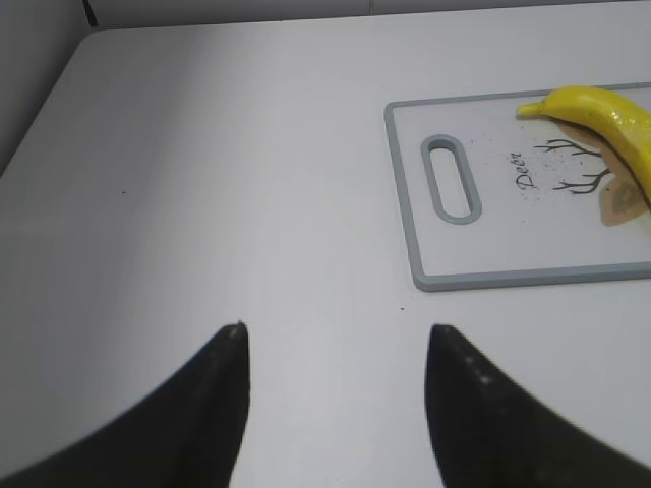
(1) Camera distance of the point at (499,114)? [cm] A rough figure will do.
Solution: 50 cm
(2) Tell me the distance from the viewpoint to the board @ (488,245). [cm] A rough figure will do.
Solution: 40 cm
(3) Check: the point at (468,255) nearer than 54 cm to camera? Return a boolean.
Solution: true
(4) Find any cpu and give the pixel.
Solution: not in view
